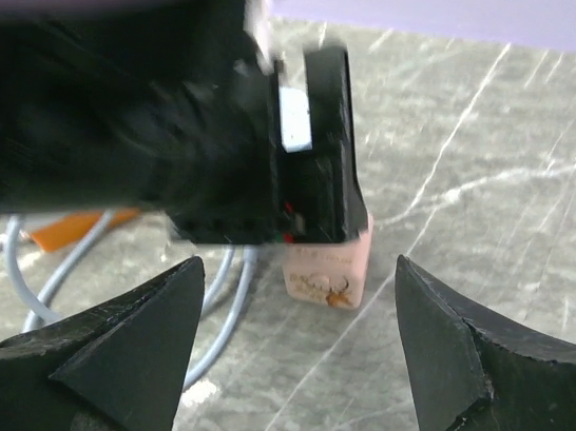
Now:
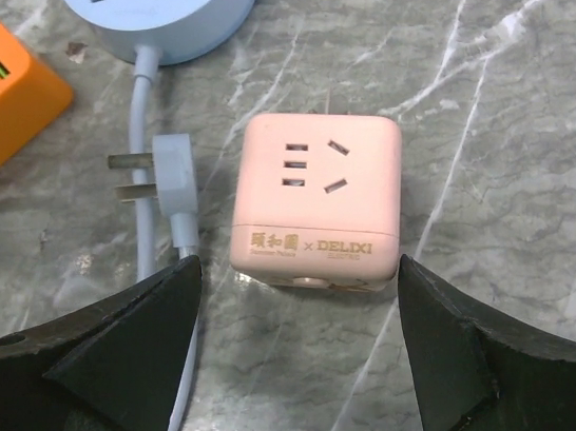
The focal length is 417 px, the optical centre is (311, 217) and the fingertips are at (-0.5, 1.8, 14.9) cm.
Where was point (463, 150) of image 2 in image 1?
[412, 250]
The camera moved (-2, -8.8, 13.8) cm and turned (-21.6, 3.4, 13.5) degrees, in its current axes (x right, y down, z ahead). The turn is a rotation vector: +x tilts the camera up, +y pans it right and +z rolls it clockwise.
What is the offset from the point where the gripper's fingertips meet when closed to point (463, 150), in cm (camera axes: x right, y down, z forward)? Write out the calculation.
In image 1: (412, 250)
Lens distortion: small
With the camera's turn undone = (412, 250) rotated by (21.6, -3.4, -13.5) degrees = (377, 68)
Shift in x = 377 − 463 = -86 px
Pixels from centre = 377 − 311 = 66 px
Depth = (focal length × move right − pixels from centre × move ahead) ÷ shift = (417 × (-2) − 66 × 13.8) ÷ (-86) = (-834 − 910.8) ÷ (-86) = -1744.8 ÷ (-86) = 20.3 cm
Right of the camera = (x − centre x) × depth ÷ focal length = (463 − 311) × 20.3 ÷ 417 = 7.4 cm
Down from the camera = (y − centre y) × depth ÷ focal length = (150 − 217) × 20.3 ÷ 417 = -3.3 cm
Offset = (right, down, depth) − fingertips = (7.4, -3.3, 20.3) − (-0.5, 1.8, 14.9) = (7.9, -5.1, 5.4) cm
Would closing now pinch that exact spot? no
